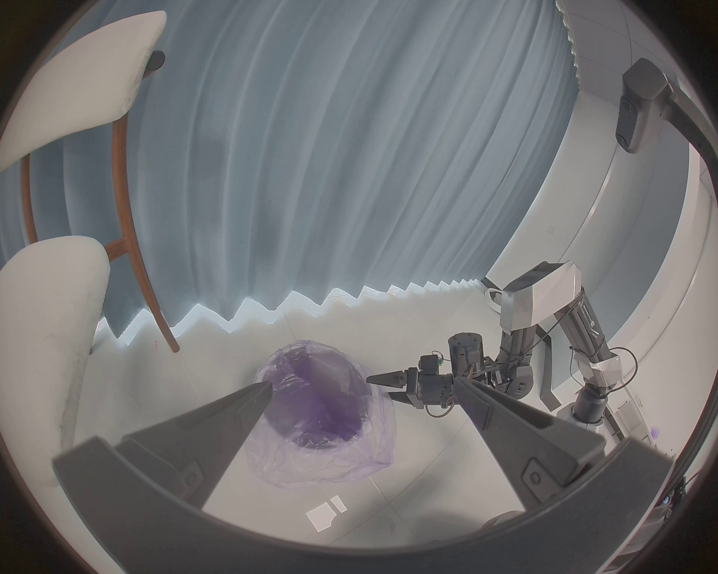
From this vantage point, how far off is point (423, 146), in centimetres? 57.8
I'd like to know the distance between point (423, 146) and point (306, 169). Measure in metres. 0.426
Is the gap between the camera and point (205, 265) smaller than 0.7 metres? yes
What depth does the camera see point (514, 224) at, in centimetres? 146.3
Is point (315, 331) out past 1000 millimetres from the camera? no
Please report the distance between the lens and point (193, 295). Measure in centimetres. 55.1
